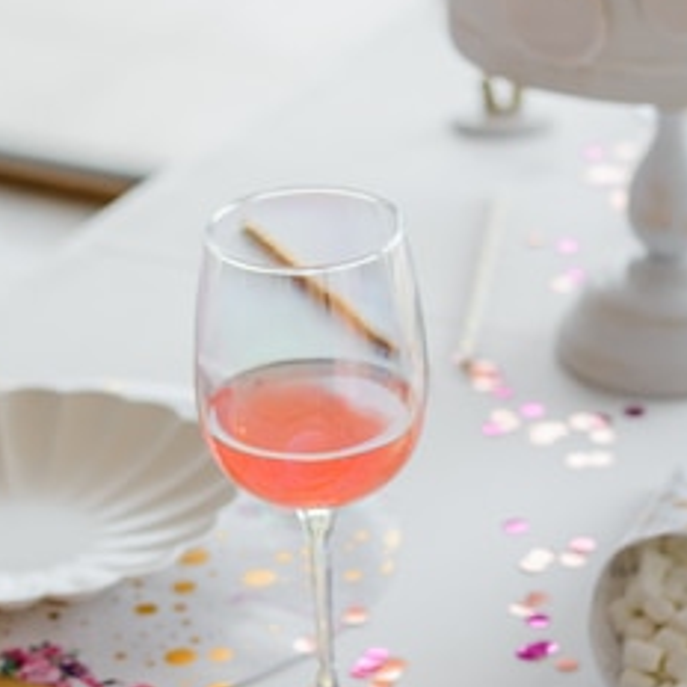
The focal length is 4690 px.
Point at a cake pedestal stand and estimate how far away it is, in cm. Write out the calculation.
Pixel: (670, 291)
Endpoints: (667, 395), (676, 111)
Span in pixels = √((676 - 667)² + (395 - 111)²) = 284 px
True span ≈ 11.6 cm
Depth = focal length · true span / span in pixels = 4690 · 11.6 / 284 = 191.6 cm
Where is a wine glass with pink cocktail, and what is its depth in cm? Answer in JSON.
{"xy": [315, 448], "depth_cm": 157.9}
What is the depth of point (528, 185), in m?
2.10
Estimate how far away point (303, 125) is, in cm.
217.7
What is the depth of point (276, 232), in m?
1.63
